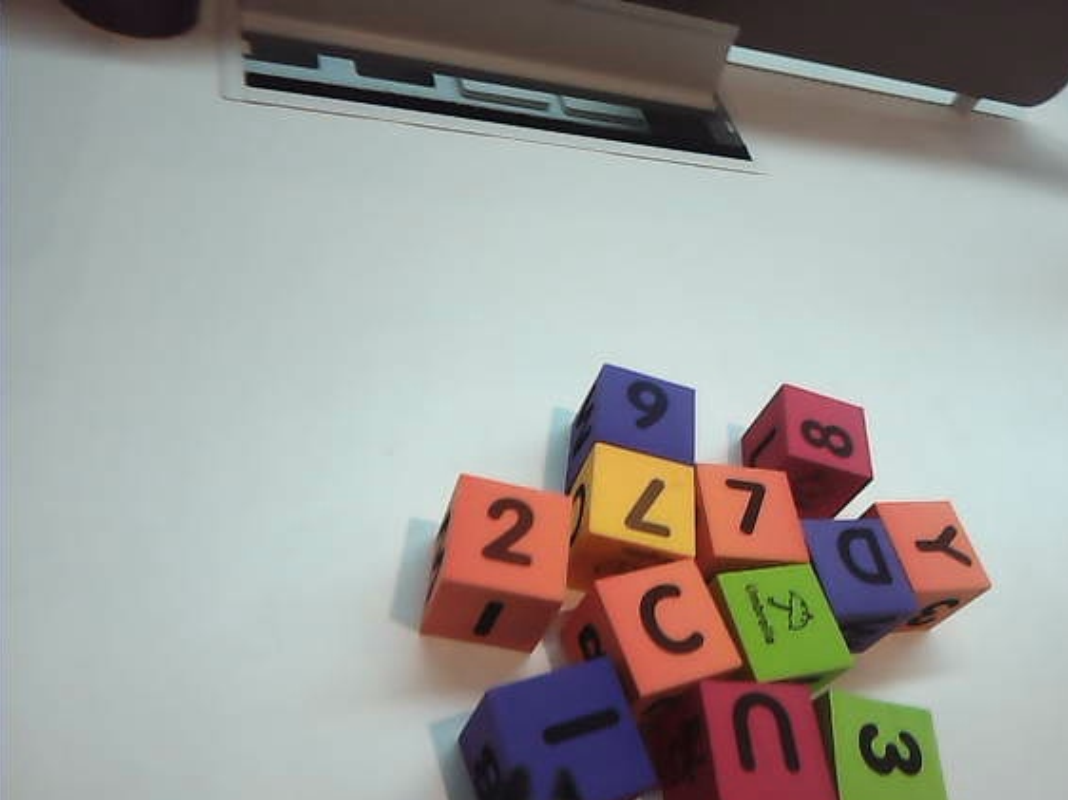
3D distance between the green block at <882, 749> and the purple block at <565, 717> (cm) ... 13.6
the orange block at <498, 571> width across (cm) ... 5.2
distance from camera to the purple cube at <854, 555> (cm) ... 41.3
